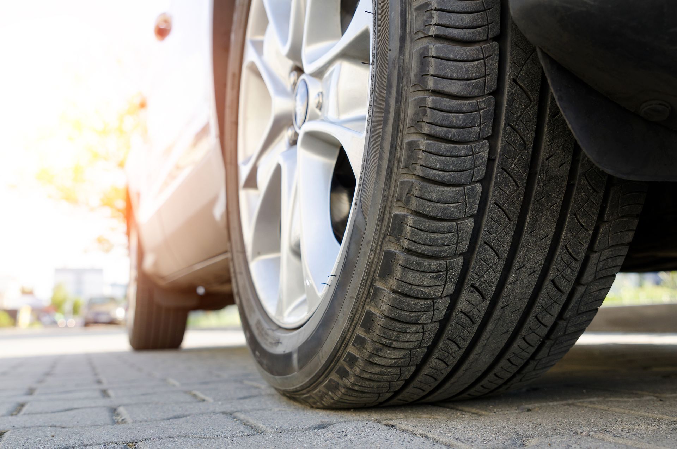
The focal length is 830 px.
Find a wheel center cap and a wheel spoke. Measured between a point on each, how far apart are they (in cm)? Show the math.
Wheel center cap: at (300, 104), depth ~ 80.9 cm
Wheel spoke: at (290, 243), depth ~ 82.2 cm
Offset across the image ~ 13.6 cm
Depth offset = 82.2 - 80.9 = 1.3 cm
Straight-line distance = sqrt(offset across the image**2 + depth offset**2) = sqrt(13.6**2 + 1.3**2) = 13.7 cm
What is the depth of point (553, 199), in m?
0.622
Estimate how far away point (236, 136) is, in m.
0.953
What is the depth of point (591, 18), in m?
0.531
